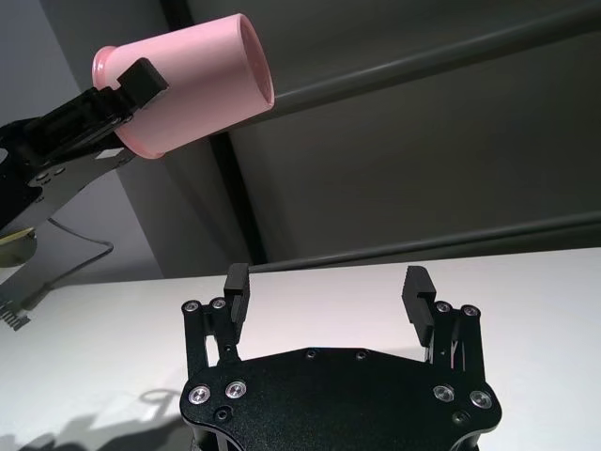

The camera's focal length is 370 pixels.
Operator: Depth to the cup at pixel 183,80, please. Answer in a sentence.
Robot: That's 19.8 centimeters.
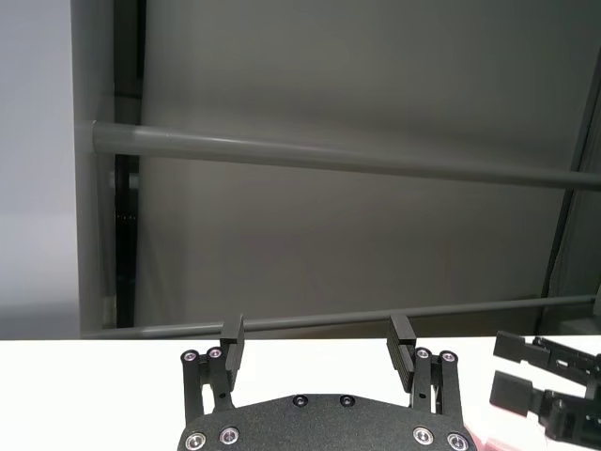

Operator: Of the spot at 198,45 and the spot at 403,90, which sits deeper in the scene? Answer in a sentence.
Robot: The spot at 403,90 sits farther back.
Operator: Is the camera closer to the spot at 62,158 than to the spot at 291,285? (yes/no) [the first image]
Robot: yes
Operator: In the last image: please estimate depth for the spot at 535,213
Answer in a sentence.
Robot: The depth is 112.9 centimeters.
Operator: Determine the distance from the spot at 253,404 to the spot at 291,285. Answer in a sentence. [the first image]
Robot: It comes to 40.1 centimeters.
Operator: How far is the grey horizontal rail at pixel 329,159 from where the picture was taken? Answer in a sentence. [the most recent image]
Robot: That's 68.8 centimeters.
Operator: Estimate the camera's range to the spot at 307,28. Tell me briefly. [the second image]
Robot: 80.5 centimeters, roughly.
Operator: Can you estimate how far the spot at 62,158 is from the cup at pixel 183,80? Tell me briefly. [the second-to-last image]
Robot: Looks like 7.7 centimeters.
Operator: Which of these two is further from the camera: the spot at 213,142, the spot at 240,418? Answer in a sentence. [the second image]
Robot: The spot at 213,142, it's more distant.
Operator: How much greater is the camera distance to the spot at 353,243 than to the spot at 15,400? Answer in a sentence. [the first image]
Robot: The gap is 57.9 centimeters.
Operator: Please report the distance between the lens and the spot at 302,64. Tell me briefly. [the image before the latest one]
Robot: Around 83.9 centimeters.
